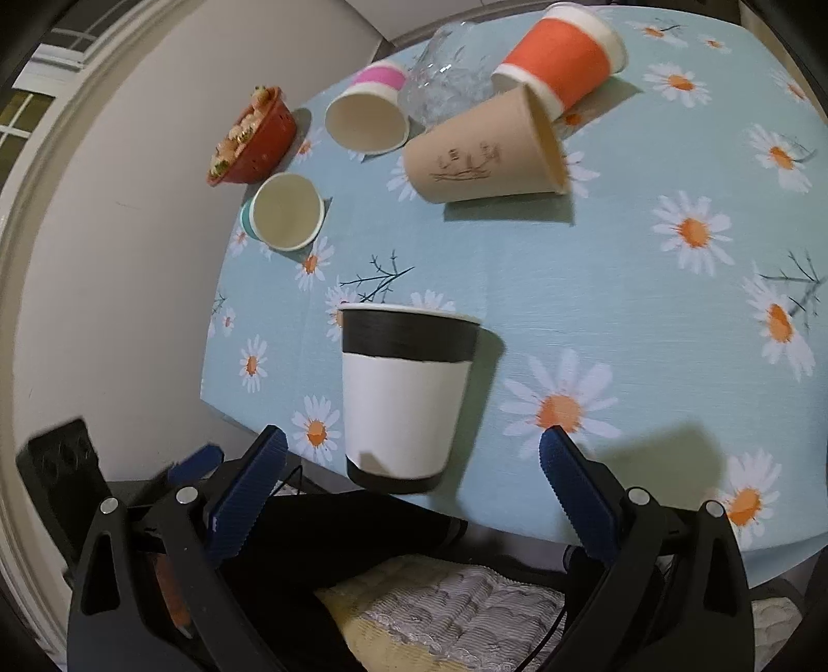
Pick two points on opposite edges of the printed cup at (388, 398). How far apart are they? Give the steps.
Real size ~ 6.0 cm
Endpoints: (343, 394), (460, 405)
Size in pixels = sqrt((460 - 343)**2 + (405 - 394)**2) = 118 px
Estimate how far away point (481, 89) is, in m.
0.166
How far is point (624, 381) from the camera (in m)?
0.135
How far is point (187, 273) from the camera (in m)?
0.592
